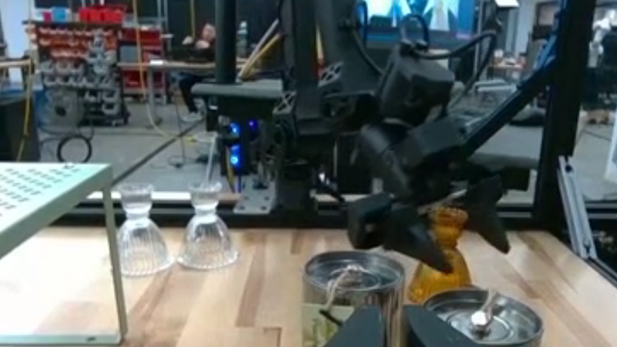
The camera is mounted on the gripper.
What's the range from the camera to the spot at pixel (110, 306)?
495mm

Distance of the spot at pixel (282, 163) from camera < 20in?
No

